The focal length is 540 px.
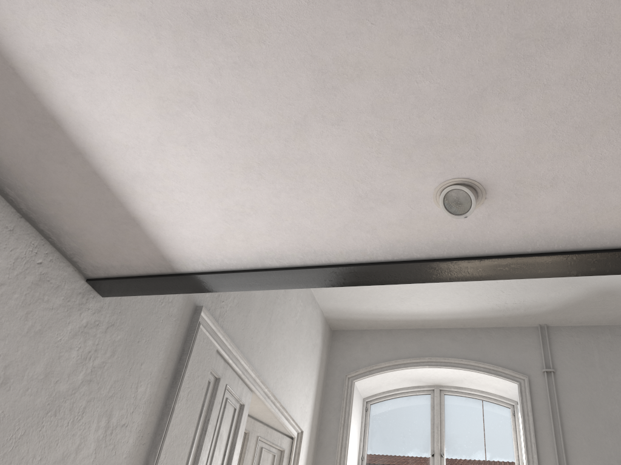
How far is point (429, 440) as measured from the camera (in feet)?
20.1

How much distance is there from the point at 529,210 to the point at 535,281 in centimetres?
390

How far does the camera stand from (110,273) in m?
2.64

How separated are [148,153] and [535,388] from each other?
201 inches

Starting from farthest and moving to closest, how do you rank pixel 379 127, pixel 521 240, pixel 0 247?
pixel 0 247 → pixel 521 240 → pixel 379 127

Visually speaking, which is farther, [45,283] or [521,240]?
[45,283]

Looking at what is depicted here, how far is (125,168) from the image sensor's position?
6.62 ft

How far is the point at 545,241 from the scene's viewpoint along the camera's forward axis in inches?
78.9

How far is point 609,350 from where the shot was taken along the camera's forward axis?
569cm

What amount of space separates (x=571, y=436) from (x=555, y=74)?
16.0 ft

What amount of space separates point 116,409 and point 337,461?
3.49m

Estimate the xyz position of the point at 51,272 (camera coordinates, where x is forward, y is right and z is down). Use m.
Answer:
(2.51, -1.21, 0.16)

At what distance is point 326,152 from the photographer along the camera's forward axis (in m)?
1.81

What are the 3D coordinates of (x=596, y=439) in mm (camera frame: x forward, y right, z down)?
(5191, 2760, 1954)

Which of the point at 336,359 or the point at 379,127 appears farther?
the point at 336,359

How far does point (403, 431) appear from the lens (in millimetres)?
6272

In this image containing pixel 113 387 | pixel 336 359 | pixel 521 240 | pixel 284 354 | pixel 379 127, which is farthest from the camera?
pixel 336 359

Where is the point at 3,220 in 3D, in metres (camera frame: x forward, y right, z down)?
(2.28, -1.30, -0.07)

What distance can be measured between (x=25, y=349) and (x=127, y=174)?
3.13ft

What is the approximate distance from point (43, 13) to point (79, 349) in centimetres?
166

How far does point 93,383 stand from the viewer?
8.91 ft

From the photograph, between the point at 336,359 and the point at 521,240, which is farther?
the point at 336,359

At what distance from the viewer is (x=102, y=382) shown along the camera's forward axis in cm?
278
